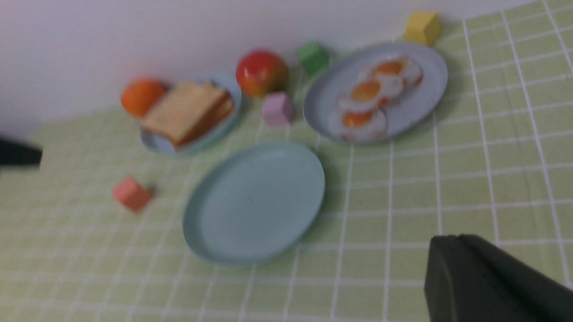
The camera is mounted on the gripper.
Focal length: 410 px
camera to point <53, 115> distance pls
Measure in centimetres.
88.2

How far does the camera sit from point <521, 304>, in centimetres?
8.0

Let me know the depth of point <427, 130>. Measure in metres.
0.462

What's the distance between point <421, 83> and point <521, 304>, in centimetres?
46.0

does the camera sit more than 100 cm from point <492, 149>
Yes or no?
No.

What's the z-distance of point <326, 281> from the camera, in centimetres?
40.1

